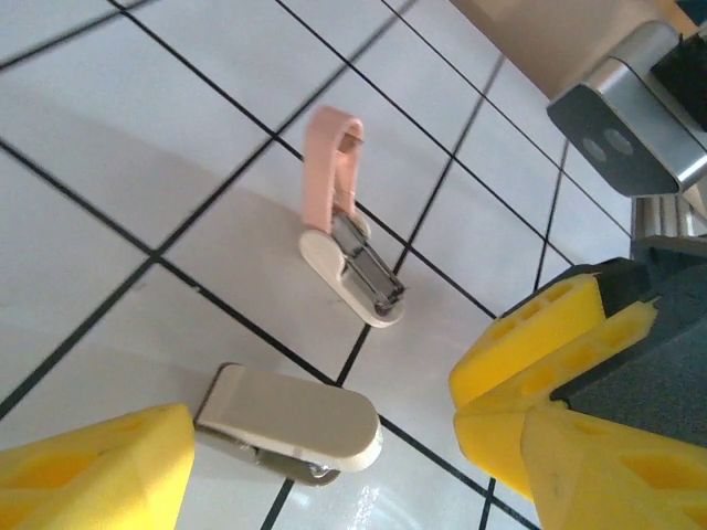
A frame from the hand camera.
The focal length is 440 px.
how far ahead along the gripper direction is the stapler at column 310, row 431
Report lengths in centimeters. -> 3.6 centimeters
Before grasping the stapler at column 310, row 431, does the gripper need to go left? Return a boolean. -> True
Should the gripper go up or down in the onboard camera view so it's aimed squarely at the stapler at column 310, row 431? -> Down
